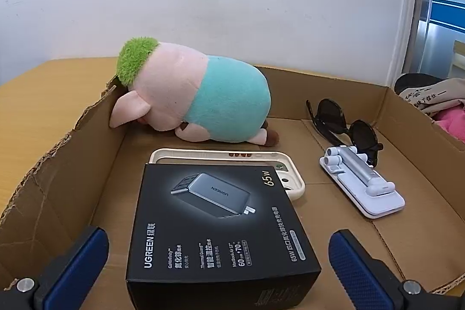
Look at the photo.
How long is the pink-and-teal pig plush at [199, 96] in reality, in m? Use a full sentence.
The real-world length of the pink-and-teal pig plush at [199, 96] comes to approximately 0.168 metres.
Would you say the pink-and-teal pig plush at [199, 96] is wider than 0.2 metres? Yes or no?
No
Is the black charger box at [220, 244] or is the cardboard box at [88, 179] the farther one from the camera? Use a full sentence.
Between the black charger box at [220, 244] and the cardboard box at [88, 179], the object deeper in the scene is the cardboard box.
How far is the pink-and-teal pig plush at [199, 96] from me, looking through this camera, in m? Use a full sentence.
Judging by eye, the pink-and-teal pig plush at [199, 96] is 0.269 metres from the camera.
